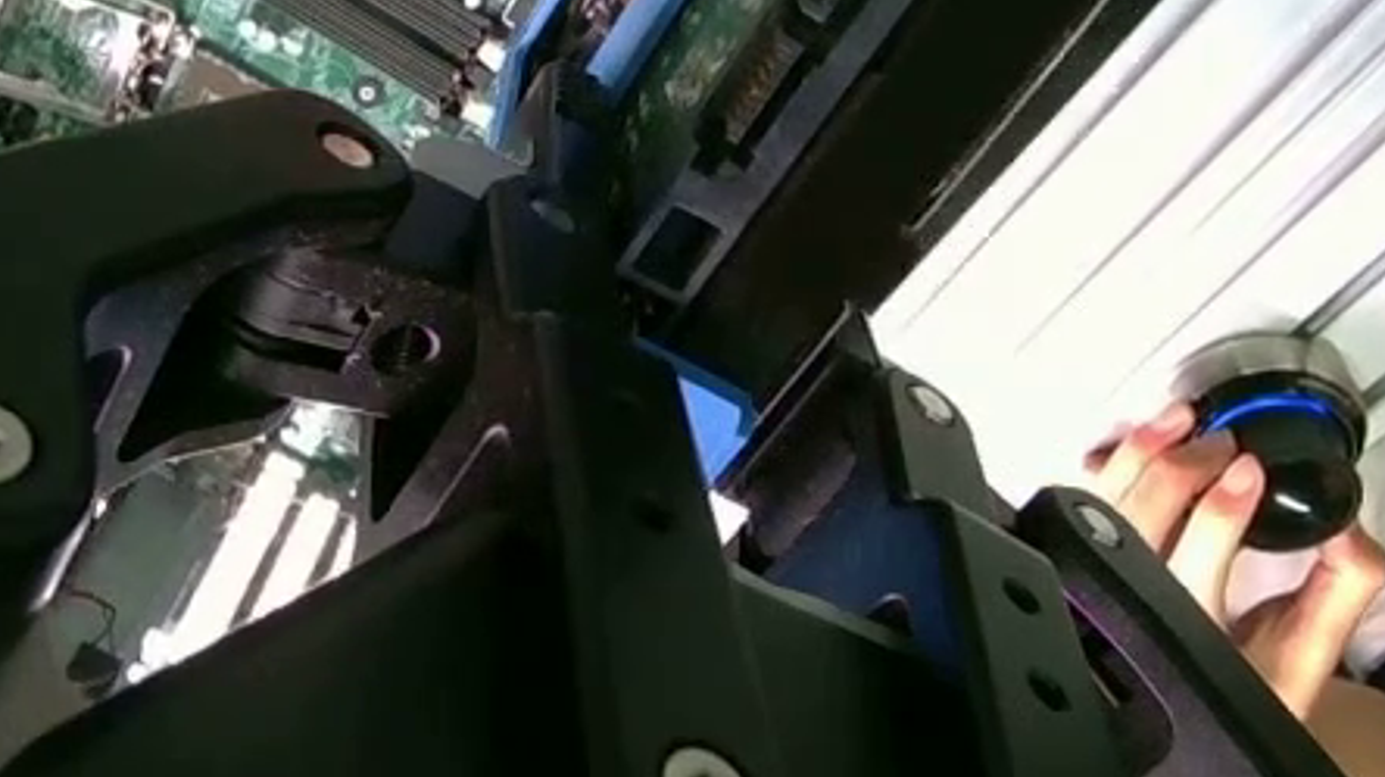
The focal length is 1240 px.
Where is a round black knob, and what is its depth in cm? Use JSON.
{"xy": [1280, 444], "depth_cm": 41.8}
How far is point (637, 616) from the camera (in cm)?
7.4
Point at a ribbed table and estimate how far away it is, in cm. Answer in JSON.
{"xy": [1352, 35], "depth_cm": 39.1}
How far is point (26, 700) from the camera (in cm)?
6.8
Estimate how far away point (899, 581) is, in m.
0.102
